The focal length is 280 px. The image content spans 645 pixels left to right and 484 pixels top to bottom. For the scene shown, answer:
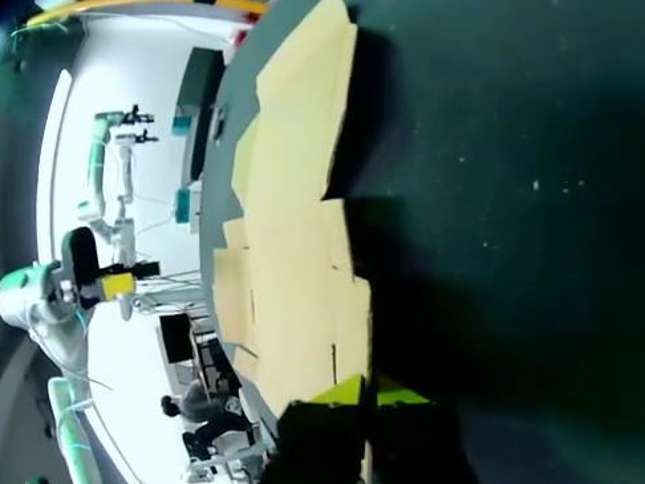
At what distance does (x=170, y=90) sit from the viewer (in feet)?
8.127

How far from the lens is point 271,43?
324 millimetres

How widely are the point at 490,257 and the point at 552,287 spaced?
0.089 feet

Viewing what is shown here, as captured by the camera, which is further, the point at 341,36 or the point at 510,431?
the point at 341,36

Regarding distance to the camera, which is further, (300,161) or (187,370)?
(187,370)

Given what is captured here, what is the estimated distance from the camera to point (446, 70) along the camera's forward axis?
10.3 cm

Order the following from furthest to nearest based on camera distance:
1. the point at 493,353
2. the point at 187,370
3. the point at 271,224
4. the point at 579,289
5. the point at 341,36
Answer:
the point at 187,370 → the point at 271,224 → the point at 341,36 → the point at 493,353 → the point at 579,289

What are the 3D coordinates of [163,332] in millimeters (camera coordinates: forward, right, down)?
(1711, -1178, 609)

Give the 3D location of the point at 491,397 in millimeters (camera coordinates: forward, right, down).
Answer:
(83, 66, 62)

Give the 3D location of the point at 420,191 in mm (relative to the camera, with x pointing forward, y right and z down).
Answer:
(120, 44, -24)

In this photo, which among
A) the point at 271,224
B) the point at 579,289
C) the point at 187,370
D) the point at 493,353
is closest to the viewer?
the point at 579,289

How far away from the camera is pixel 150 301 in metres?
1.598

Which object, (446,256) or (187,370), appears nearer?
(446,256)

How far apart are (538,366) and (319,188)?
0.148m

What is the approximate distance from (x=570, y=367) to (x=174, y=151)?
330.0 cm

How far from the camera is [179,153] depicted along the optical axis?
2.690m

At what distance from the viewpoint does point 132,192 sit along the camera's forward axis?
193.7 cm

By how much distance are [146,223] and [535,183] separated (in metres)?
3.285

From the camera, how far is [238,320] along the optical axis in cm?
32.3

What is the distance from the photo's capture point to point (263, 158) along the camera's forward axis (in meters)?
0.260

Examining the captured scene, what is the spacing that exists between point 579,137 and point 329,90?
0.151 meters

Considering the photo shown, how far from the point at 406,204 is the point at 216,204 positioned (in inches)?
18.83

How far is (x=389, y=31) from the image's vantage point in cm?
13.3
